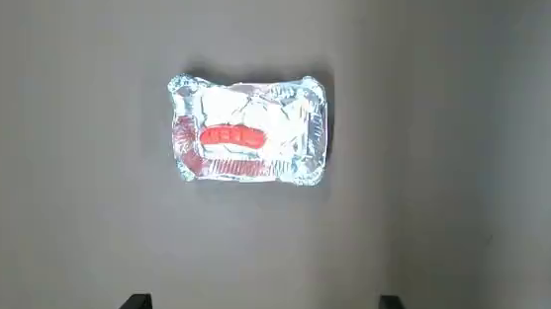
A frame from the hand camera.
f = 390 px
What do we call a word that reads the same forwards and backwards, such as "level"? It is called a palindrome.
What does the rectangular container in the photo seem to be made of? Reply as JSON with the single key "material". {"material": "aluminum foil"}
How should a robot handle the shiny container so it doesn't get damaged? Grip it lightly by the rim and keep it level, since its thin walls can bend easily.
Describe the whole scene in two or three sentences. A shiny silver foil tray sits on a plain grey surface, with a curved red object lying inside it. The red object casts reddish reflections on the tray's crinkled sides. Two dark tips peek in at the bottom edge of the view, and the rest of the surface is empty.
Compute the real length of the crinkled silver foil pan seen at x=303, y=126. 8.9in
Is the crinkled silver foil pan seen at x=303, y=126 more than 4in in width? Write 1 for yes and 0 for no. 1
